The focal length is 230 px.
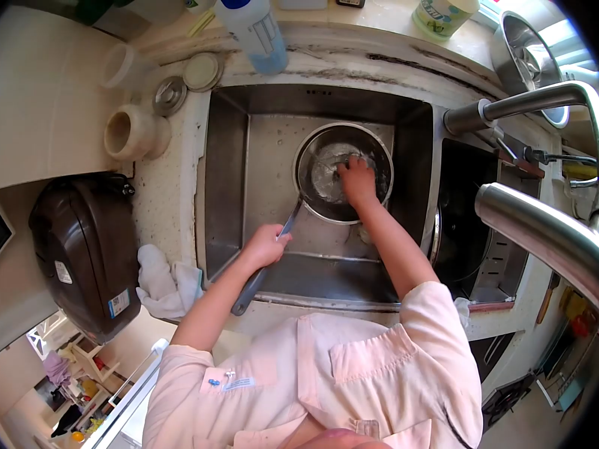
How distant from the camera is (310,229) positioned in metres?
0.623

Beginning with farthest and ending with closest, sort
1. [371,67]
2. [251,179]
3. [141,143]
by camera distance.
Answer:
[251,179] > [371,67] > [141,143]

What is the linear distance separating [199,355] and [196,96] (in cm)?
45.3

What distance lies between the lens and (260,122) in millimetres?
564

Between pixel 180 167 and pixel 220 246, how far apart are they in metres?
0.203

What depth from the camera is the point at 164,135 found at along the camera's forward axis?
351mm

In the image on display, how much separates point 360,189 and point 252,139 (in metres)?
0.315

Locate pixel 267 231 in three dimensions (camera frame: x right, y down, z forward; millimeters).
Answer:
(-57, 13, 407)

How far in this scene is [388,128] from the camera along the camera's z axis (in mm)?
539

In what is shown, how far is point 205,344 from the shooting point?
0.312 meters

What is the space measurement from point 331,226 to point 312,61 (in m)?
0.415

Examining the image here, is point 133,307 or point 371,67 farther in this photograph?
point 133,307

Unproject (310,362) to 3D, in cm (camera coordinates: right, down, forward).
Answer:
(1.8, 18.2, 26.5)

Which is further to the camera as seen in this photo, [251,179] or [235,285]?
[251,179]

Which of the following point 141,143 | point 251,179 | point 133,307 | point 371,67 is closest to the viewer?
point 141,143

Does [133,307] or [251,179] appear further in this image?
[251,179]

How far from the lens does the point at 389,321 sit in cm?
41.8

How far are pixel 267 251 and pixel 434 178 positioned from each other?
0.325m

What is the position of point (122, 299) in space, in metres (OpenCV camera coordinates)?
(-0.347, 0.149, 0.335)

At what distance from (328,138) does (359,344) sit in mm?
451

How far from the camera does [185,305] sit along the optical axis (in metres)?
0.416

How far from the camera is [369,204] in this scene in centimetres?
43.1

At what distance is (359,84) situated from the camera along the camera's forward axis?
1.091 feet
